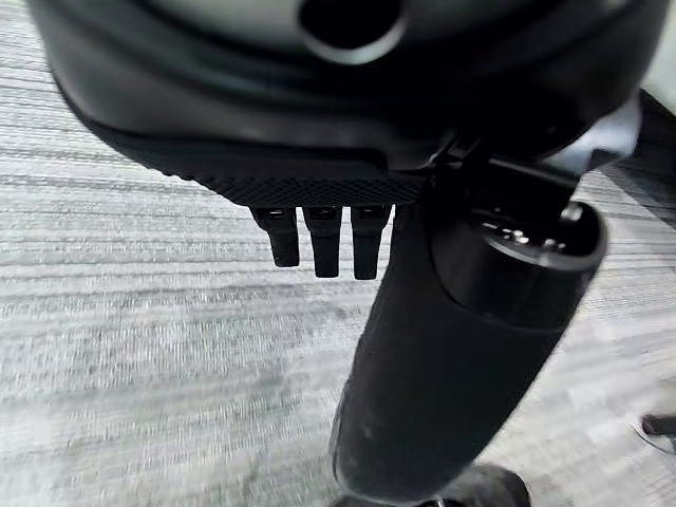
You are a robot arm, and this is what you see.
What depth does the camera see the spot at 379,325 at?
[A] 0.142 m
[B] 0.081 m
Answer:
[B] 0.081 m
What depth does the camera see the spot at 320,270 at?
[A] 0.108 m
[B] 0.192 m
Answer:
[B] 0.192 m
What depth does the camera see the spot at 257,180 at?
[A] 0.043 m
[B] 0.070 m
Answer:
[B] 0.070 m
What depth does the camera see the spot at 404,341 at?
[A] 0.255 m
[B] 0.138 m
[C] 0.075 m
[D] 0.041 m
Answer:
[C] 0.075 m
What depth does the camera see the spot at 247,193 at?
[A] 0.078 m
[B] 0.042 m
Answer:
[A] 0.078 m
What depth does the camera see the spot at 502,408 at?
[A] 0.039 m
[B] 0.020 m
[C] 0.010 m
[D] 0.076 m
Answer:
[D] 0.076 m
